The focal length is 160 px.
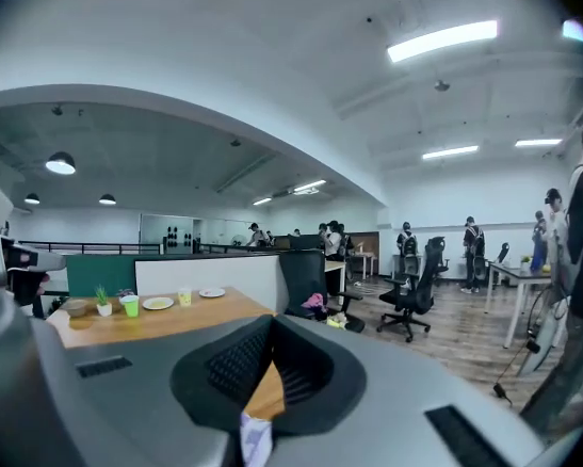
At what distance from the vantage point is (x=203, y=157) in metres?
3.314

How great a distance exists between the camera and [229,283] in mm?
1001

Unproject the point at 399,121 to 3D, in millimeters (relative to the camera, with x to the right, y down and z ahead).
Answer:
(2117, -2153, 2459)

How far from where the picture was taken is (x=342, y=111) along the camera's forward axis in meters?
2.469

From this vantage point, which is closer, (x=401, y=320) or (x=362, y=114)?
(x=401, y=320)

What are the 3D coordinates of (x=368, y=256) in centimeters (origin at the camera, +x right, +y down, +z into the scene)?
(213.0, 62.5, 424.5)

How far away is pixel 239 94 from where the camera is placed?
1300 millimetres

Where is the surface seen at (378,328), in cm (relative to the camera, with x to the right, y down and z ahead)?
(108.5, 114.9, 167.9)

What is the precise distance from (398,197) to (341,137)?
255.1 cm

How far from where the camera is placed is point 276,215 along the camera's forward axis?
5.465 meters

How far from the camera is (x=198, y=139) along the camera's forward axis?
8.773ft

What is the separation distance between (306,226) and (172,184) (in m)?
4.448

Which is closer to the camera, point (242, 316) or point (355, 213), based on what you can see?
point (242, 316)

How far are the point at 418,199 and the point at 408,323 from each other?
3.369 m

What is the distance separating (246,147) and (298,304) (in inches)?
128.10

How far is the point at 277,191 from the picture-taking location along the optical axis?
5.115 metres

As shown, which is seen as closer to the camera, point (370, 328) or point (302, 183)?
point (370, 328)

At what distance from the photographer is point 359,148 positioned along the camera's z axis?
10.137 ft

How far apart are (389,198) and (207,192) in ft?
18.382

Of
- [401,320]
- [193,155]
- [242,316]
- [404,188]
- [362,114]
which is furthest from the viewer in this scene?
[404,188]

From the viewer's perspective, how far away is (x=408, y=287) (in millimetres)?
1726

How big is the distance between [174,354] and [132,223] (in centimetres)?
567.4

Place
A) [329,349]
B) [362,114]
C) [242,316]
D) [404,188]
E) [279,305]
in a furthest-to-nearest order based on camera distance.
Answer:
[404,188] → [362,114] → [279,305] → [242,316] → [329,349]
